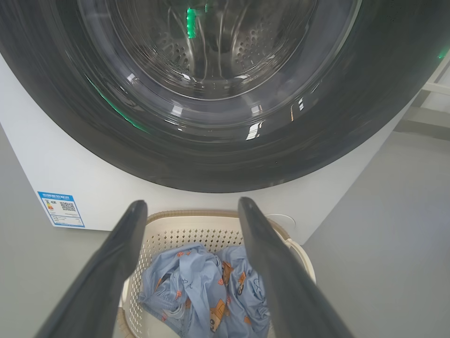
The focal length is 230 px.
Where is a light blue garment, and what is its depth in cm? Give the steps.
Location: (183, 272)
Endpoints: (153, 261), (216, 310)
Size in pixels = sqrt((216 - 153)^2 + (310 - 261)^2) = 80 px
True size ≈ 13.6 cm
Distance = focal length * true size / size in pixels = 230 * 13.6 / 80 = 39.1 cm
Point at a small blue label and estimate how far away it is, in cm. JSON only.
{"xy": [58, 202], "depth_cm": 44.1}
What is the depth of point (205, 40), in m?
0.292
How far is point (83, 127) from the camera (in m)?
0.294
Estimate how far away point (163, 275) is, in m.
0.389
